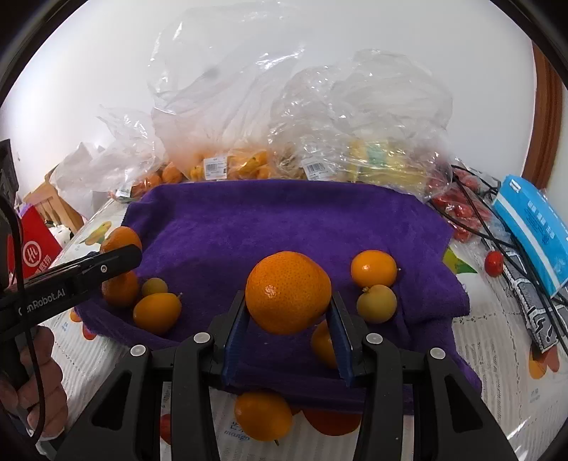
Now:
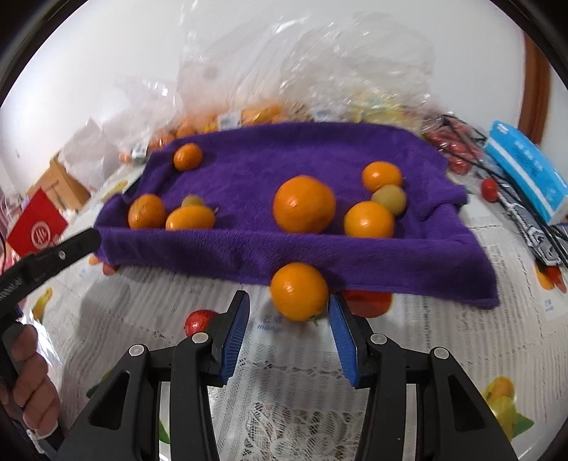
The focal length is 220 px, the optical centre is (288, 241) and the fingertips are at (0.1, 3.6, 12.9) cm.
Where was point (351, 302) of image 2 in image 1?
[318, 421]
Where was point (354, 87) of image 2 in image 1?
[353, 139]
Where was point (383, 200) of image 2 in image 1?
[371, 306]
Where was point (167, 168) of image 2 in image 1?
[146, 222]
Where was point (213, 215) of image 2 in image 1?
[180, 305]
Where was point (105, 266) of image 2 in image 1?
[84, 329]
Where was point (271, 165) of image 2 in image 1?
[253, 233]
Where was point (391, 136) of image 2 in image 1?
[391, 202]
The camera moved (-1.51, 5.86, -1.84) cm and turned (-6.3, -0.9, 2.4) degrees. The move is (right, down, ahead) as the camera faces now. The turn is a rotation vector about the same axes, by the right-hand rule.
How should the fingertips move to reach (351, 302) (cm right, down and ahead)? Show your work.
Match in image 1: (318, 421)
Lens distortion: too large to triangulate
Estimated depth ≈ 12.9 cm
Right of the camera ≈ 4.0 cm
Down from the camera ≈ 3.8 cm
Offset = (right, down, depth) − fingertips = (4.0, 3.8, 12.9) − (0.1, 3.6, 12.9) = (3.9, 0.2, 0.0) cm
Between the fingers? maybe
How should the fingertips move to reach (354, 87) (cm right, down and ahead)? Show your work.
Match in image 1: (353, 139)
Lens distortion: too large to triangulate
Estimated depth ≈ 21.7 cm
Right of the camera ≈ 8.4 cm
Down from the camera ≈ -19.4 cm
Offset = (right, down, depth) − fingertips = (8.4, -19.4, 21.7) − (0.1, 3.6, 12.9) = (8.3, -23.0, 8.8) cm
Between the fingers? no
